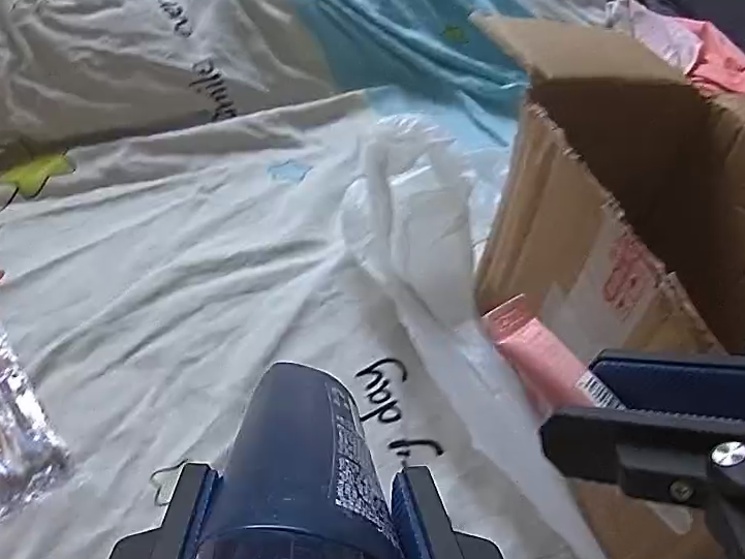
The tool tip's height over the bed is 19.2 centimetres.
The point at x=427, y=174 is 7.2 centimetres above the bed.
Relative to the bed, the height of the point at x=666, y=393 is 20.0 centimetres.
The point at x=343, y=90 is 0.0 centimetres above the bed.
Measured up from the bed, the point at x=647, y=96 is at 14.9 centimetres.
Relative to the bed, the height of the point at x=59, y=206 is 0.0 centimetres.
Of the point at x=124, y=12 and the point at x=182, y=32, the point at x=182, y=32 is lower.
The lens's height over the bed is 31.5 centimetres.
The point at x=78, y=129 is 2.4 centimetres above the bed.
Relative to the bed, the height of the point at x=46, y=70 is 6.7 centimetres.
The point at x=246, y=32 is 5.8 centimetres above the bed.
